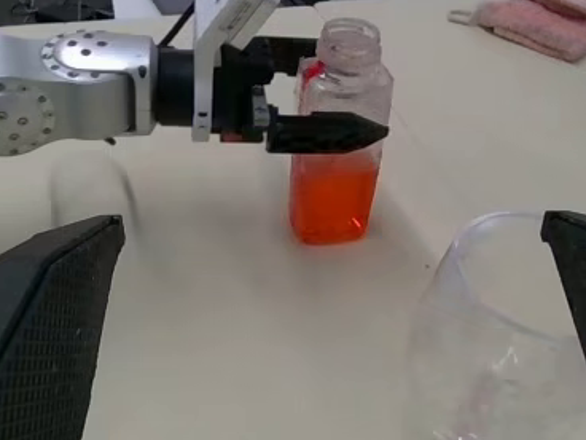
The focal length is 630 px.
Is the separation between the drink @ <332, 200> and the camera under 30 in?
yep
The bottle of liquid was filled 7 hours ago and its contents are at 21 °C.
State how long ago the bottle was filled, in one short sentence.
The bottle was filled 7 hours ago.
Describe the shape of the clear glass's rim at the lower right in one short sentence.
The rim of the glass is round.
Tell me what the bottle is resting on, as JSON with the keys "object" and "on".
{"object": "bottle", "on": "table"}
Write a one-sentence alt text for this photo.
A robot arm's black gripper is at a clear bottle of orange-red liquid on a pale table, with a clear glass in the foreground.
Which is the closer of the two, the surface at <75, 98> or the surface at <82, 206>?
surface at <75, 98>
